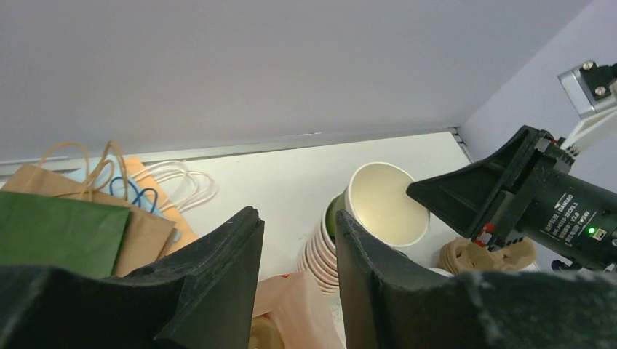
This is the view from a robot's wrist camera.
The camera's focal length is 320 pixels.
With the gripper as reference, the bag located at (148, 232) sits to the left.
